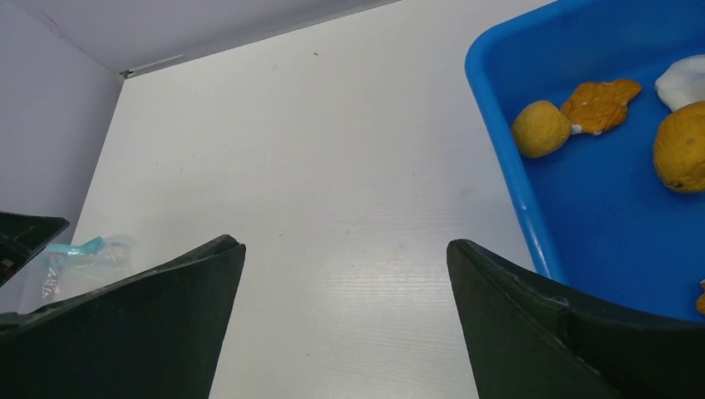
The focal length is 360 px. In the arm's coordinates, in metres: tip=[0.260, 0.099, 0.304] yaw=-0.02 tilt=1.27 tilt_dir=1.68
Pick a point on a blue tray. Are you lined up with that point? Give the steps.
Blue tray: at (613, 229)
Spot straight below the gripper: (449, 301)
Gap right in the picture ≈ 0.173 m
Gap up in the picture ≈ 0.066 m
Picture right, in the arm's axes = (cos(yaw), sin(yaw)) = (cos(-0.02), sin(-0.02)) = (1.000, -0.020)
Picture up, in the arm's axes = (-sin(yaw), cos(yaw)) = (0.020, 1.000)
Move = gap right * picture right + gap up * picture up = 0.173 * (1.000, -0.020) + 0.066 * (0.020, 1.000) = (0.174, 0.063) m
New position = tip + move = (0.260, 0.099) + (0.174, 0.063) = (0.434, 0.162) m
Length of the move = sqrt(0.174^2 + 0.063^2) = 0.185 m
Lined up (within 0.02 m)? 0.185 >= 0.02, so no
